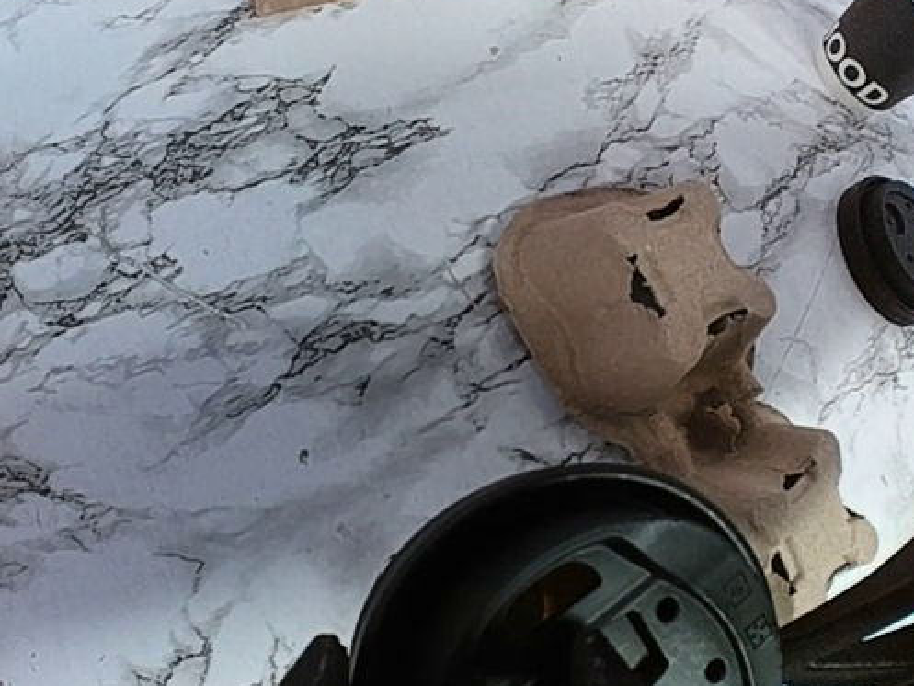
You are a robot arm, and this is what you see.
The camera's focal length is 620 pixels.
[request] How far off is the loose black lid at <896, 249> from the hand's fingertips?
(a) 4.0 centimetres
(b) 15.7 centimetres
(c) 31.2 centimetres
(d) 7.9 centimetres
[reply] c
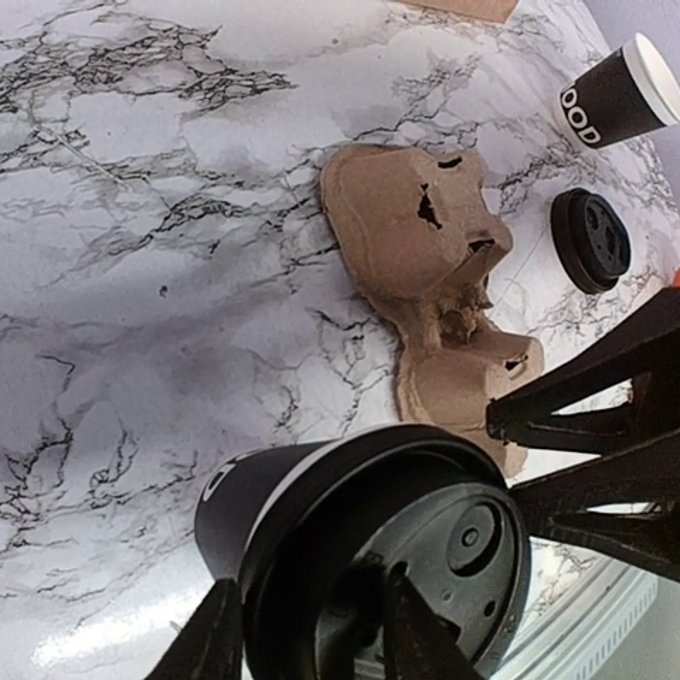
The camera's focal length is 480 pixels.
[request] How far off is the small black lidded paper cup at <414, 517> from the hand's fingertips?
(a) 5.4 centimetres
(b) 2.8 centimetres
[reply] b
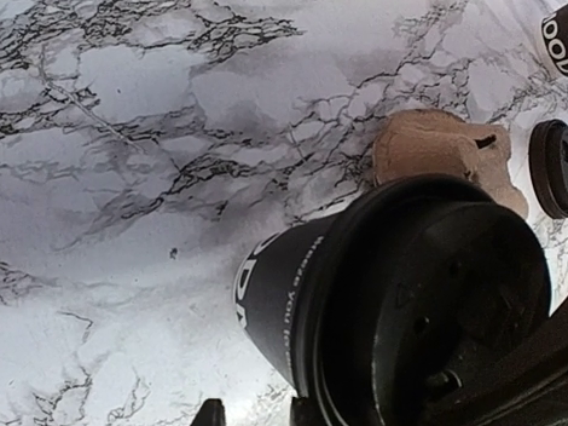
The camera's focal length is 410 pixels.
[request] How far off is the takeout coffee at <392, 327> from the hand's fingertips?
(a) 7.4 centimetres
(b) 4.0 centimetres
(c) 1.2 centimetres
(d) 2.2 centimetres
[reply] b
